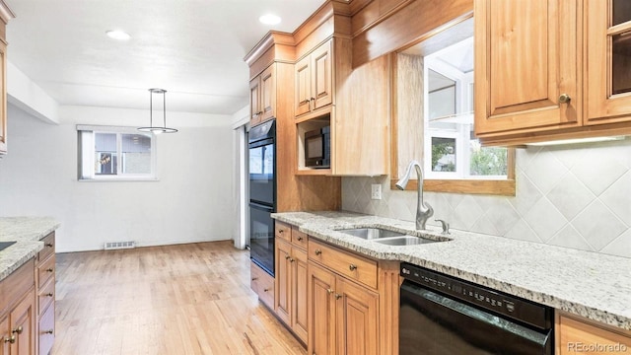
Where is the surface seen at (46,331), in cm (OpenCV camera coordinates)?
(-170, 98, 234)

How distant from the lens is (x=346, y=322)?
6.42 feet

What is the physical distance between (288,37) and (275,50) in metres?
0.15

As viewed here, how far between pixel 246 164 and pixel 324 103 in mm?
3811

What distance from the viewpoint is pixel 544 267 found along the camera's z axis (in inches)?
51.3

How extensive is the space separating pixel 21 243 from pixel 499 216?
2.53m

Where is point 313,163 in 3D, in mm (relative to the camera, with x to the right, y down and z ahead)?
(-19, -113, 2930)

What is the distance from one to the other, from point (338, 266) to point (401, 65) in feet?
5.09

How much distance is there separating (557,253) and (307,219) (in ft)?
5.20

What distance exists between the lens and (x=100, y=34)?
9.71 feet

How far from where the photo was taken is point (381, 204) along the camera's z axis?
2805 millimetres

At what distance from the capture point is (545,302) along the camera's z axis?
1.04 m

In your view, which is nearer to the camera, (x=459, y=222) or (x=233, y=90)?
(x=459, y=222)

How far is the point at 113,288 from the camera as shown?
4.04m

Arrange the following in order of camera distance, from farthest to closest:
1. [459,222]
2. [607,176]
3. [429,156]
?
[429,156] > [459,222] > [607,176]

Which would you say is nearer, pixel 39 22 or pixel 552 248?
pixel 552 248

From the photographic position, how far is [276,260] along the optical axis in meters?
3.01

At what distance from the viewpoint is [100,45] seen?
3.22 m

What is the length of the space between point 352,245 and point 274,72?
1.85 meters

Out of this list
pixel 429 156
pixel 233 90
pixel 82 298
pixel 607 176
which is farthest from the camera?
pixel 233 90

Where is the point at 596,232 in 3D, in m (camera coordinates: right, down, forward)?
(1.14, 0.22, 1.50)

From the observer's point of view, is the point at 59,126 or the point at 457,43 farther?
the point at 59,126

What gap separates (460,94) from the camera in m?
2.47
